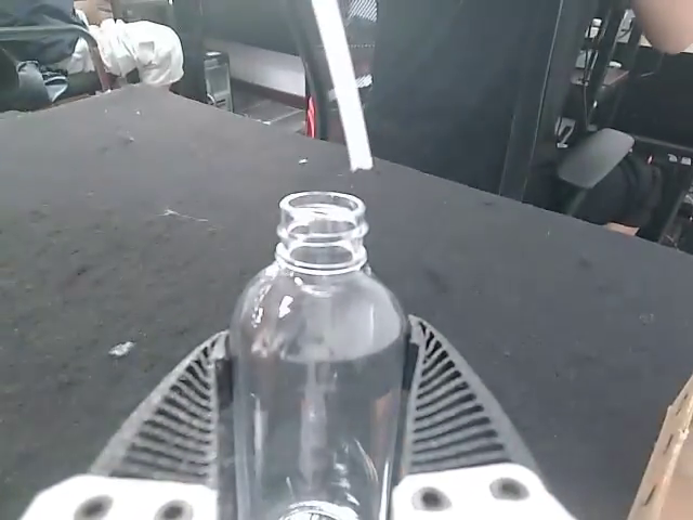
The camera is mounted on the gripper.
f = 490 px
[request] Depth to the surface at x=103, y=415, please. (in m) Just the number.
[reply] 0.246
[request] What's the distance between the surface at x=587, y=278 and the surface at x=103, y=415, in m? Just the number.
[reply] 0.305
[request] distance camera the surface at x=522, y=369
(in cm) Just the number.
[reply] 27.0
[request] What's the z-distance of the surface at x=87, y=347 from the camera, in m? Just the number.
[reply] 0.283
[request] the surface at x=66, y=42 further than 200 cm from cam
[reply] No
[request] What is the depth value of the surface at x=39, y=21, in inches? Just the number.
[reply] 60.3
